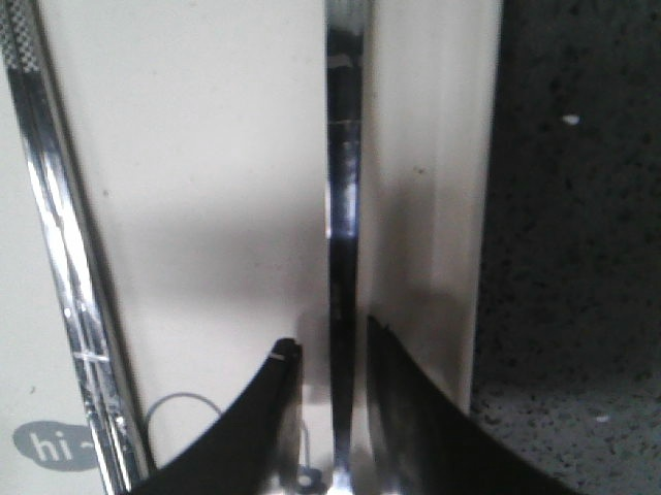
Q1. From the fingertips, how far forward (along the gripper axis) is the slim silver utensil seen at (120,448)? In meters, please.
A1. ~0.017 m

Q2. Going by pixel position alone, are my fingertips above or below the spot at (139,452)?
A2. above

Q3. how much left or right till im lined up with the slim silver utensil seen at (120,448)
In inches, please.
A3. 2.4 in left

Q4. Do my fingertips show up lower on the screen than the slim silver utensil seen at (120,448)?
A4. no

